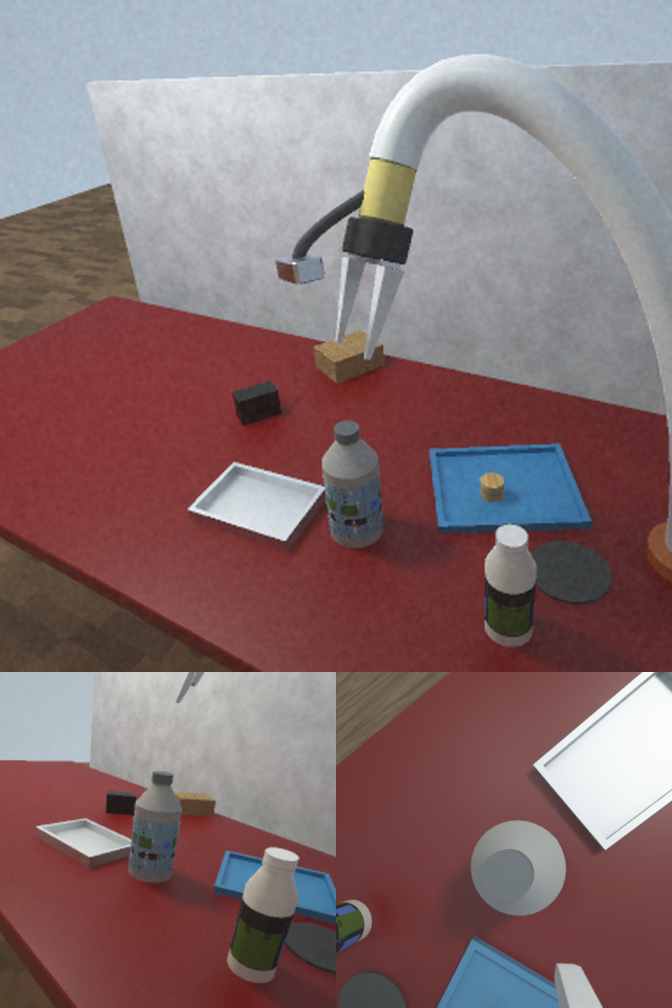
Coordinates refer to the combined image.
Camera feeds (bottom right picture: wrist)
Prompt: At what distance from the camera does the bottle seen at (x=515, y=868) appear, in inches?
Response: 7.2 inches.

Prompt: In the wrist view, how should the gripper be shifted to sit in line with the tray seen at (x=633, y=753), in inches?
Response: 6.3 inches to the right, then 0.5 inches up.

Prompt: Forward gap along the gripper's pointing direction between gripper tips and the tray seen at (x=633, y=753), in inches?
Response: 10.2 inches.

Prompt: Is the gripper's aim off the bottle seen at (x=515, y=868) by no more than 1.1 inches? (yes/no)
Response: No.

